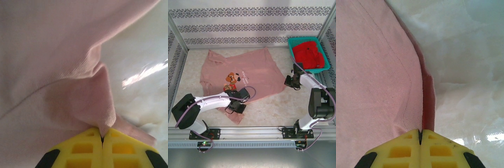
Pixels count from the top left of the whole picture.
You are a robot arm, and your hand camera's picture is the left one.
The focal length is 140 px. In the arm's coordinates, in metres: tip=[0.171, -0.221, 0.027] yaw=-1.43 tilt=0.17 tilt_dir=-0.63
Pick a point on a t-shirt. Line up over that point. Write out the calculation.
T-shirt: at (45, 52)
Going straight down, the gripper lands at: (100, 120)
Offset right in the picture: about -0.036 m
Offset up in the picture: about 0.054 m
Picture right, in the arm's axes = (cos(yaw), sin(yaw)) = (cos(-1.43), sin(-1.43)) = (0.140, -0.990)
Picture up, in the arm's axes = (-sin(yaw), cos(yaw)) = (0.990, 0.140)
Move = offset right * picture right + offset up * picture up = -0.036 * (0.140, -0.990) + 0.054 * (0.990, 0.140) = (0.048, 0.043) m
New position = tip + move = (0.171, -0.221) + (0.048, 0.043) = (0.219, -0.178) m
Length of the move = sqrt(0.048^2 + 0.043^2) = 0.064 m
Lined up before moving (within 0.02 m)? 0.064 >= 0.02, so no
